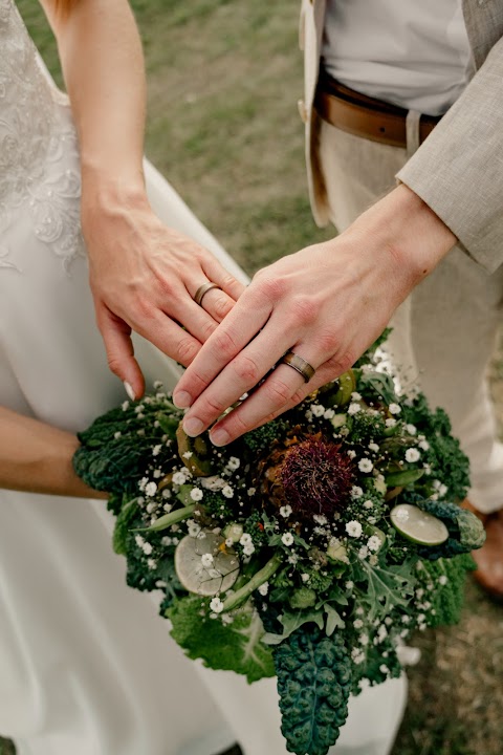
What is the depth value of the brown leather belt?
40.6 in
The dried lime slice at [205, 563] is how far from the camera?
32.1 in
How far away from the viewer does the spot at [500, 156] sit?
32.9 in
Under 23 in from the camera, the spot at [44, 134]?
nope
Straight-line distance, the brown leather belt at [366, 114] to the dried lime slice at [205, 563]?
18.6 in
Quick one: depth of the spot at [263, 575]?
32.0 in
I'd like to know the distance between the spot at [500, 156] and the spot at [263, 575].
14.6 in
